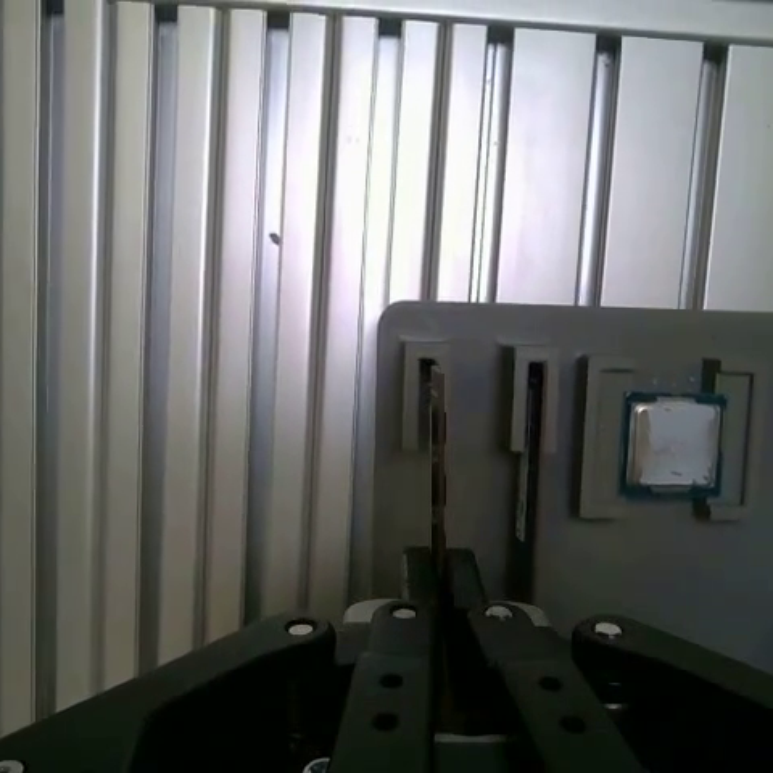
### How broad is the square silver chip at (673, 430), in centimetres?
It's about 3.3 centimetres across.

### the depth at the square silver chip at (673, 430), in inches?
It's about 8.6 inches away.

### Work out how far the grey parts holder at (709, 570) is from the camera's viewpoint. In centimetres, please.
Looks like 23.6 centimetres.

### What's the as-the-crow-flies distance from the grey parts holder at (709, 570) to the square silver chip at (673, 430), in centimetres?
Estimated: 6.0 centimetres.

